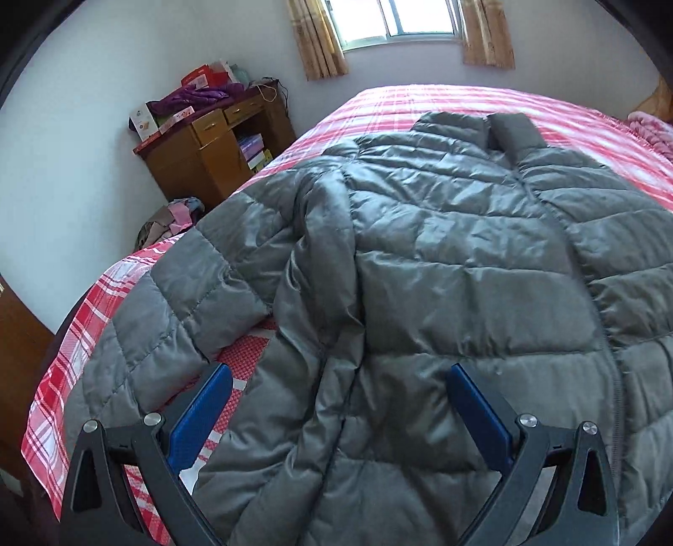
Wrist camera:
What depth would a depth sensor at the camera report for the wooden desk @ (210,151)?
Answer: Around 118.6 cm.
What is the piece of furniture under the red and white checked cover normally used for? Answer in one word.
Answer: Sleeping
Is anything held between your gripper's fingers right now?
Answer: No, your gripper's fingers are open and nothing is held between them.
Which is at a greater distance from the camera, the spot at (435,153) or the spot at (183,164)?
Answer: The spot at (183,164).
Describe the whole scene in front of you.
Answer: A grey quilted puffer jacket is spread out on a bed with a red and white checked cover. Behind it, on the left, is a wooden desk with various items piled on top, and a window with patterned curtains is in the back wall. Two black gripper fingers with blue pads are visible in the foreground.
